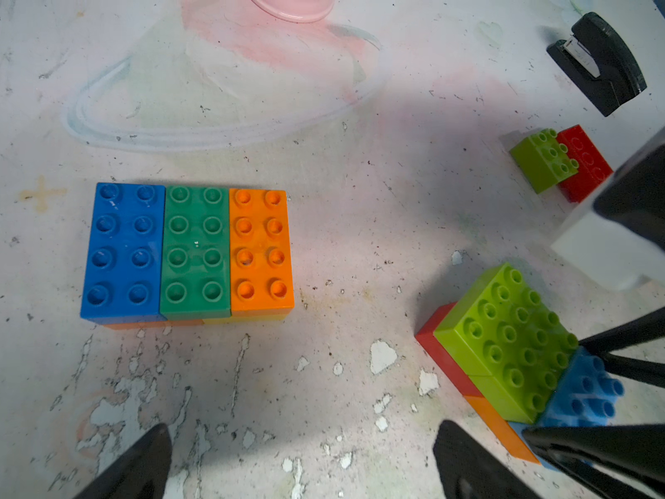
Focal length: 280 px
[request] In which direction and by how much should the end effector translate sideways to align with the loose lime brick at pixel (542, 161)? Roughly is fine. Spell it out.
[reply] eight inches to the right
[request] What lateral correction lines the TCP up with the green brick at pixel (194, 254)? Roughly is fine. Spell it out.
[reply] two inches to the left
[request] Quick one: lateral offset from the jaws to the orange base brick at pixel (500, 428)? Roughly is fine. Spell it out.
[reply] five inches to the right
[request] Could you estimate how far the orange top brick at pixel (261, 250) is from the fingertips of the gripper? Roughly is fine. Spell it out.
[reply] three inches
[request] I'm aiming for the light blue brick at pixel (582, 389): left or right from here?
[reply] right
[request] The red base brick at pixel (438, 346) vs. the loose red brick at pixel (585, 164) — which is nearer the gripper?
[reply] the red base brick
